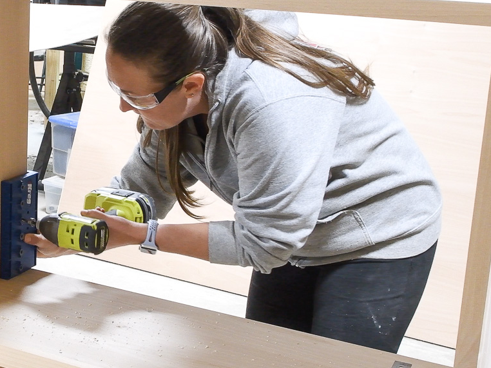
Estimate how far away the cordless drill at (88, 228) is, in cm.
116.8
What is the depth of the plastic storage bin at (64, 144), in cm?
320.3
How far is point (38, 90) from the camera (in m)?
4.145
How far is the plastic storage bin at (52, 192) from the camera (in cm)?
319.3
